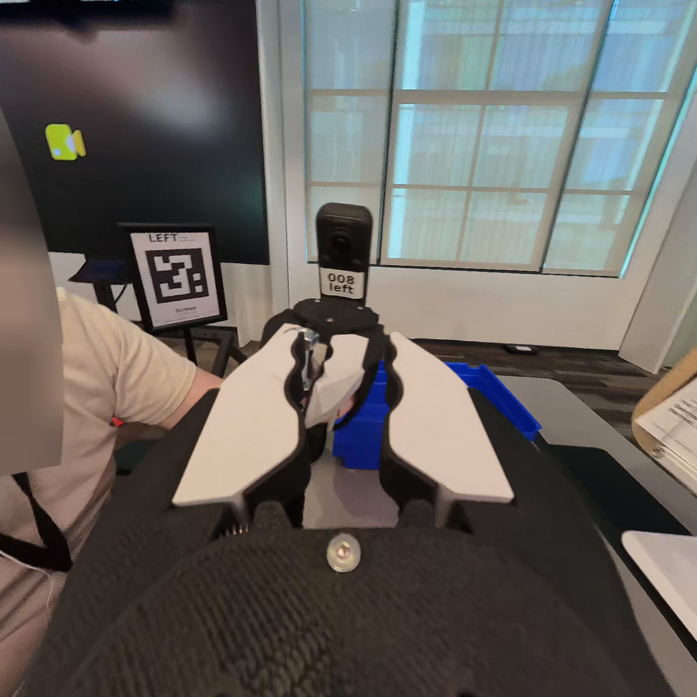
Question: At what distance from the camera does the spot at pixel <286, 198> appear?
A) 2.68 m
B) 1.23 m
C) 1.81 m
Answer: A

Question: In this picture, how far from the camera is the spot at pixel <147, 224>?
A) 1.35 m
B) 0.78 m
C) 2.34 m
Answer: B

Question: In terms of distance to the camera, which is greater: the spot at pixel <666, 435> or the spot at pixel <660, 112>?
A) the spot at pixel <666, 435>
B) the spot at pixel <660, 112>
Answer: B

Question: What is the depth value of the spot at pixel <535, 240>?
A) 2.71 m
B) 5.72 m
Answer: A

